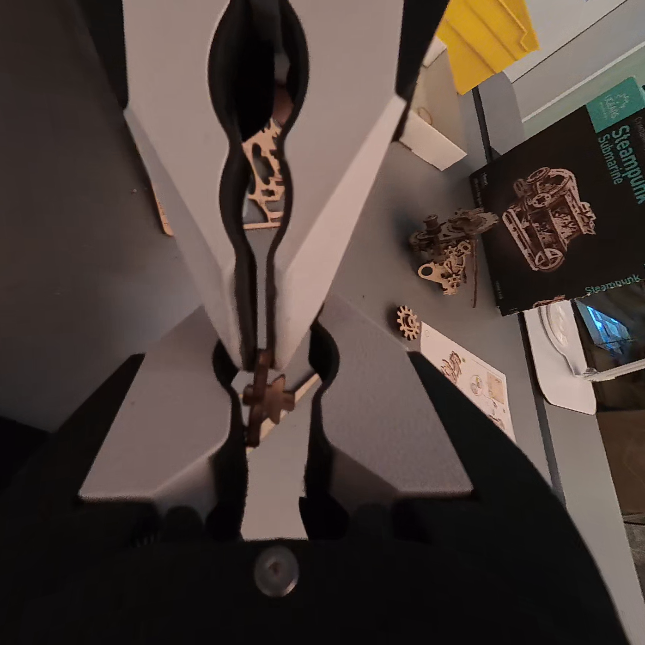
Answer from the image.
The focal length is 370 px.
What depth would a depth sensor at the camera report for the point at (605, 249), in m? About 0.387 m.
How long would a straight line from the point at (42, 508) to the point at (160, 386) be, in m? The distance is about 0.030 m.
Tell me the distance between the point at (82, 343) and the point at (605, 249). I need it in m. Somewhere around 0.448 m.
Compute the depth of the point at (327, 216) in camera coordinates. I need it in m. It's 0.078 m away.
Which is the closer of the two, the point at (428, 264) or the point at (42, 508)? It's the point at (42, 508).
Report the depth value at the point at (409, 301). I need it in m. Its depth is about 0.349 m.
